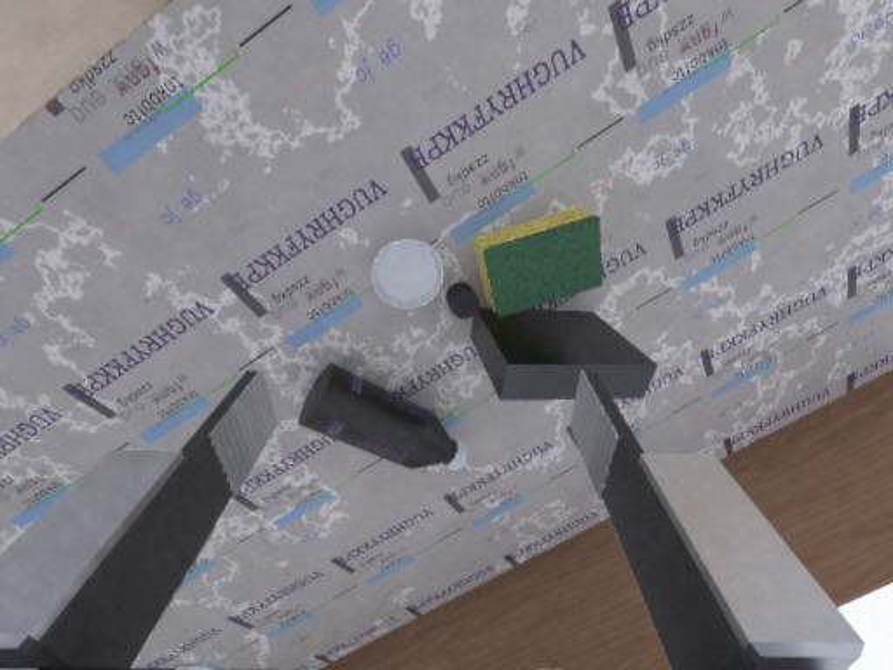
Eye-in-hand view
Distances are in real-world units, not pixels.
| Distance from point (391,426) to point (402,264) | 6 inches |
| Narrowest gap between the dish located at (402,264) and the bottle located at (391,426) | 3 inches |
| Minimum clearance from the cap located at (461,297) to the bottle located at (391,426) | 4 inches |
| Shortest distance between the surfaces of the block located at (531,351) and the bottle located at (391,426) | 3 inches |
